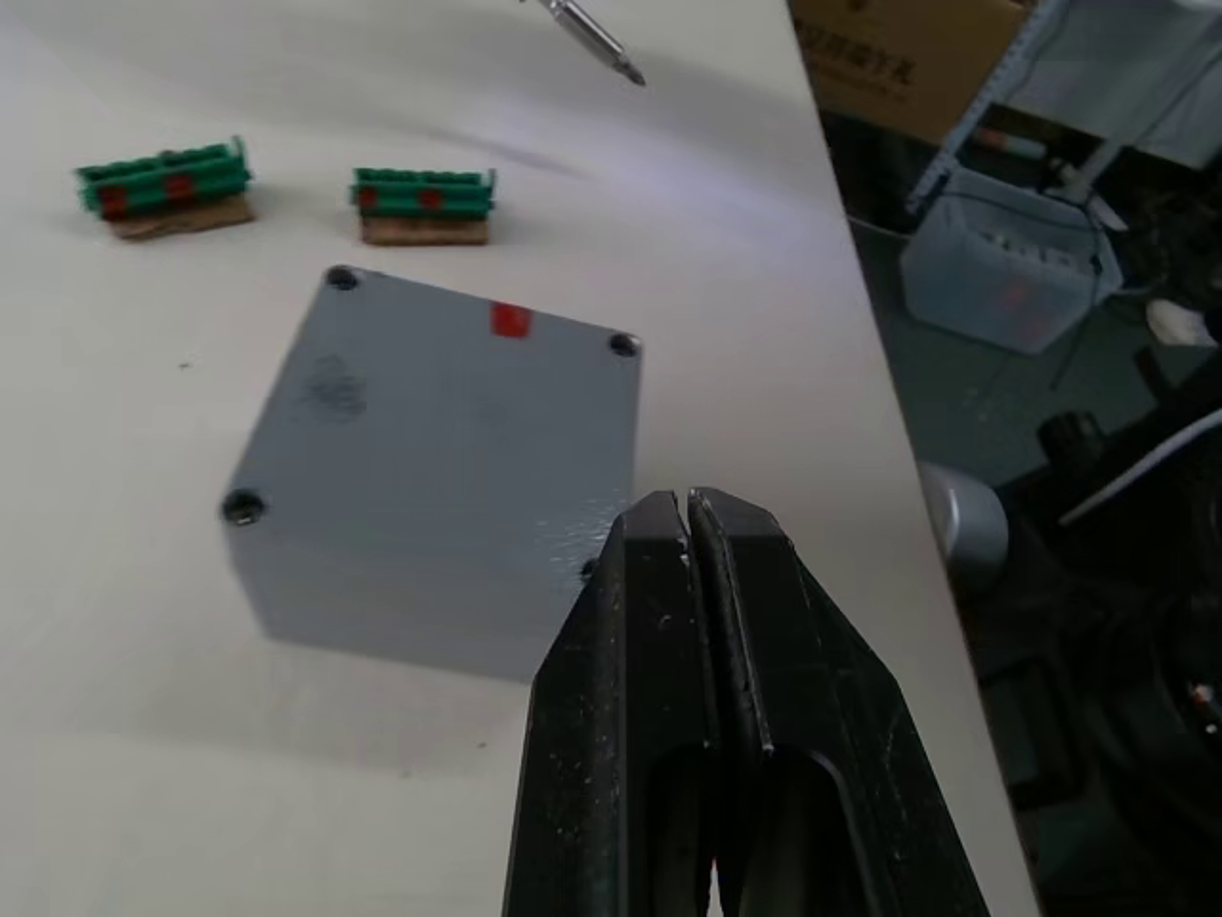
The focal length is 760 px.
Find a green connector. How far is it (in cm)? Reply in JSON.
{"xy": [210, 172], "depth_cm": 24.0}
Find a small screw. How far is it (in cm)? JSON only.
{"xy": [243, 507], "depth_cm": 13.9}
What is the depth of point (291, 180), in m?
0.268
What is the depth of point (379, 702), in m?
0.180
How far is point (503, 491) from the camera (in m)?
0.155
